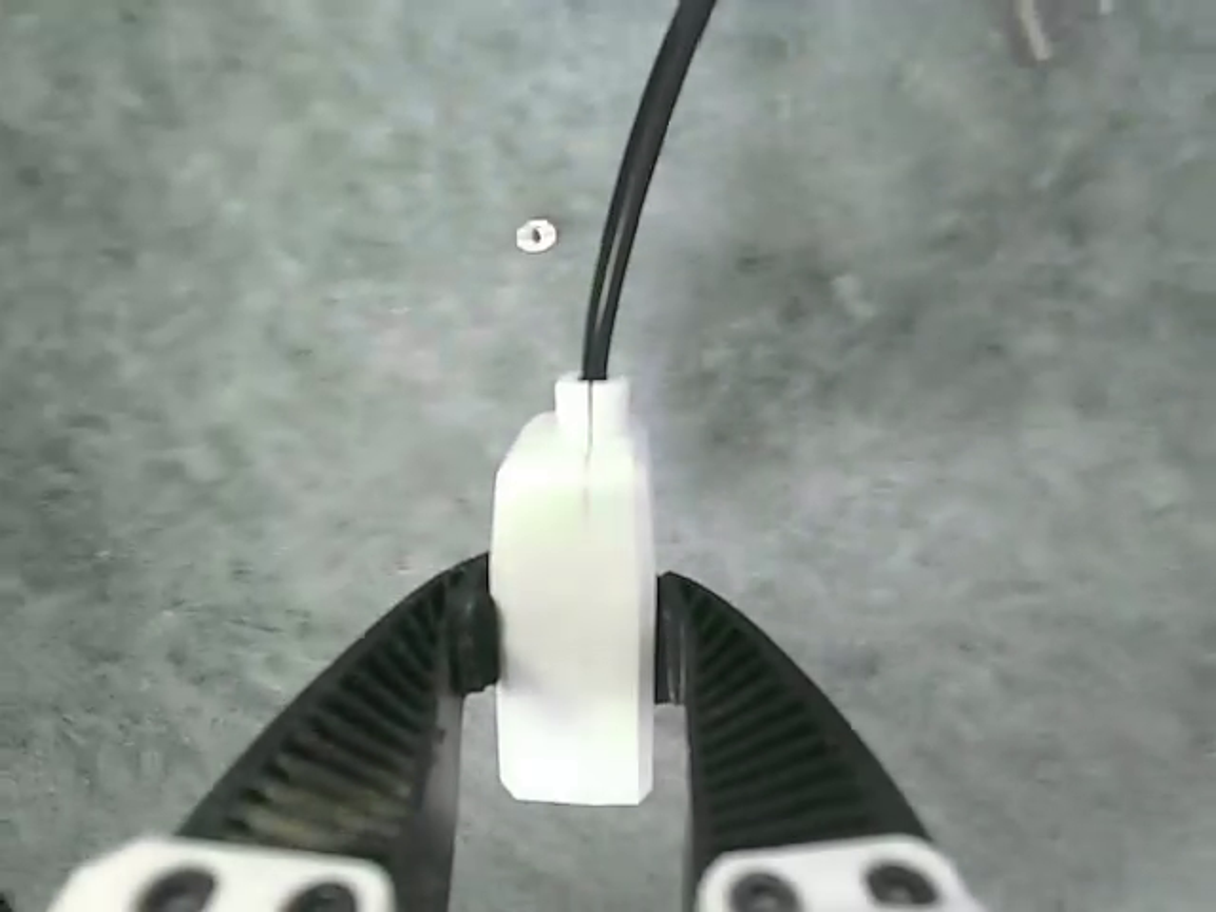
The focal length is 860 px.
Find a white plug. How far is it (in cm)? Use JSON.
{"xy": [572, 546], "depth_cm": 12.4}
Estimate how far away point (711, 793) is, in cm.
8.8
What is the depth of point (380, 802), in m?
0.084
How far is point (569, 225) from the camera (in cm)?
16.2
